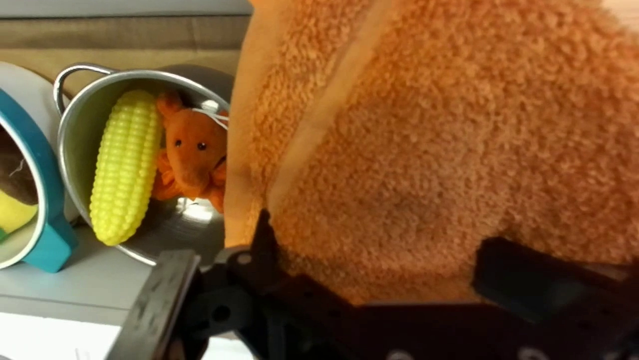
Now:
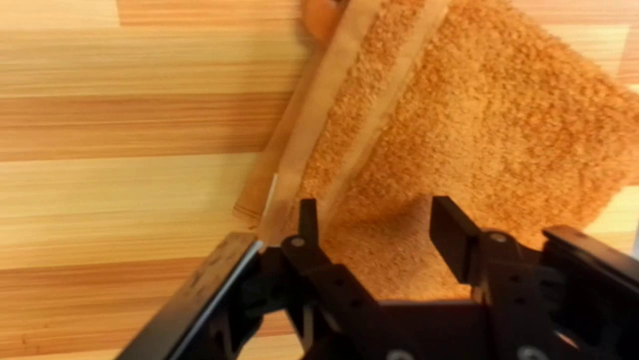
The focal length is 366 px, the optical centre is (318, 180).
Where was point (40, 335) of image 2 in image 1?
out of view
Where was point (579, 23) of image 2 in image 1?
out of view
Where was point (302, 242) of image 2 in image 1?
on the gripper
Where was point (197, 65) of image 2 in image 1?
out of view
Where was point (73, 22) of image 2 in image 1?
out of view
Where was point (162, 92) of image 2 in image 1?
out of view
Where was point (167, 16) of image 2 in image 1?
out of view
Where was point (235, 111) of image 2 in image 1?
out of view
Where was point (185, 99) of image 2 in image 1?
out of view
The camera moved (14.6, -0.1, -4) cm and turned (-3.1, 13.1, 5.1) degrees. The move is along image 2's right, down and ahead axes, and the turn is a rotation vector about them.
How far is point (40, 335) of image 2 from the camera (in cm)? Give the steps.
In image 1: out of view, so can't triangulate
Estimated depth ≈ 21.3 cm
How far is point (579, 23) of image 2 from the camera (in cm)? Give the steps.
In image 1: out of view, so can't triangulate
Estimated depth ≈ 18.0 cm
